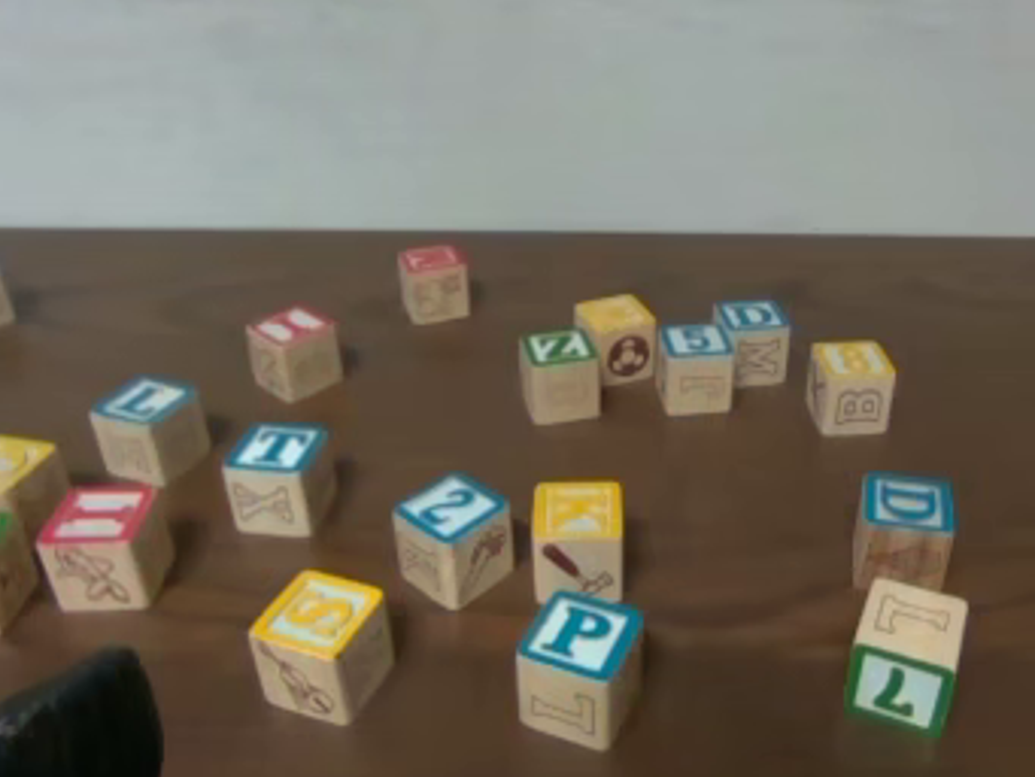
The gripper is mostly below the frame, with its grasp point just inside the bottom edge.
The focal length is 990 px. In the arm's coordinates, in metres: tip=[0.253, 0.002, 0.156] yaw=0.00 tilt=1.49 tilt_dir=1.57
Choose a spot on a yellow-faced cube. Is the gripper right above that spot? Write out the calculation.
Yellow-faced cube: at (848, 383)
Going straight down, the gripper lands: below the image
Gap right in the image ≈ 0.087 m
Gap up in the image ≈ 0.305 m
Image right, in the arm's axes = (cos(yaw), sin(yaw)) = (cos(0.00), sin(0.00)) = (1.000, 0.000)
Image up, in the arm's axes = (-sin(yaw), cos(yaw)) = (0.000, 1.000)
Move = gap right × image right + gap up × image up = 0.087 × (1.000, 0.000) + 0.305 × (0.000, 1.000) = (0.087, 0.305) m
Target = tip + move = (0.253, 0.002) + (0.087, 0.305) = (0.340, 0.307) m
Length of the move = √(0.087² + 0.305²) = 0.317 m
Lined up (within 0.02 m)? 0.317 ≥ 0.02, so no
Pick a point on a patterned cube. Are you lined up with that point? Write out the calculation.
Patterned cube: at (450, 523)
Going straight down, the gripper lands: below the image
Gap right in the image ≈ -0.066 m
Gap up in the image ≈ 0.201 m
Image right, in the arm's axes = (cos(yaw), sin(yaw)) = (cos(0.00), sin(0.00)) = (1.000, 0.000)
Image up, in the arm's axes = (-sin(yaw), cos(yaw)) = (0.000, 1.000)
Move = gap right × image right + gap up × image up = -0.066 × (1.000, 0.000) + 0.201 × (0.000, 1.000) = (-0.066, 0.201) m
Target = tip + move = (0.253, 0.002) + (-0.066, 0.201) = (0.187, 0.203) m
Length of the move = √((-0.066)² + 0.201²) = 0.212 m
Lined up (within 0.02 m)? 0.212 ≥ 0.02, so no
